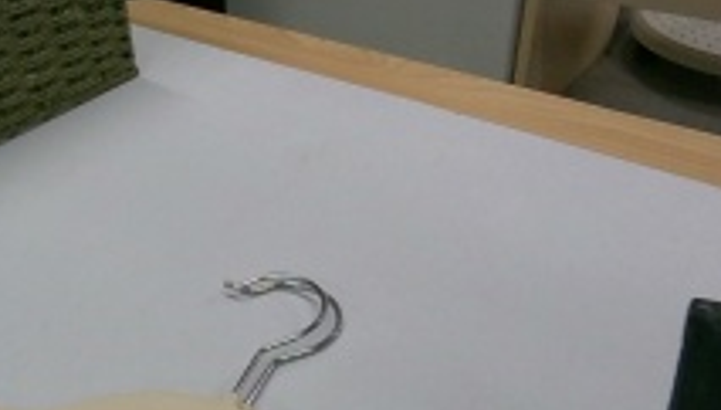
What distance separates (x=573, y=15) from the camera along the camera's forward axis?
5.679ft

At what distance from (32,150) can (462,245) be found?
268 mm

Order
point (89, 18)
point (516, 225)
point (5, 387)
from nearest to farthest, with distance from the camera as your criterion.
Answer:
1. point (5, 387)
2. point (516, 225)
3. point (89, 18)

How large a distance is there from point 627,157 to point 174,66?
314mm

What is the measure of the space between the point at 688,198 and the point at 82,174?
0.329 metres

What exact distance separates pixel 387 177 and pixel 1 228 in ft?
0.696

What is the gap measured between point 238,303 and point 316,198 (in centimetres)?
9.1

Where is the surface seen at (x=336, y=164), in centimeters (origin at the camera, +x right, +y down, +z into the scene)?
(-1.5, -2.3, 42.8)

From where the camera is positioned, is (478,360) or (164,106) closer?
(478,360)

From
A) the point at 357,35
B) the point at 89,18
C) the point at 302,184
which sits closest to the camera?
the point at 302,184

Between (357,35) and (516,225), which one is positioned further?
(357,35)

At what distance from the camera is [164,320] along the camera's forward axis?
318 mm

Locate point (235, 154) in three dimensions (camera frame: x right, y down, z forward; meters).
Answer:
(-0.075, -0.030, 0.437)

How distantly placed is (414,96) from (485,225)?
0.599ft

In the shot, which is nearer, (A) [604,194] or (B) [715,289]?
(B) [715,289]

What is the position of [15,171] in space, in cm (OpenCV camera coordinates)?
(-20.6, -2.1, 42.0)

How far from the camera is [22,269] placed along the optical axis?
34.6cm

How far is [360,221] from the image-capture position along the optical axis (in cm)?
38.3

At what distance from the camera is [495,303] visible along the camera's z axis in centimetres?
33.3

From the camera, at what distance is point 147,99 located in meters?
0.495

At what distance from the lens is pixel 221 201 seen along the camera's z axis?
397mm

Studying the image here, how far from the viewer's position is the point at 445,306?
1.083ft

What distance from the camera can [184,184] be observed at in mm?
411
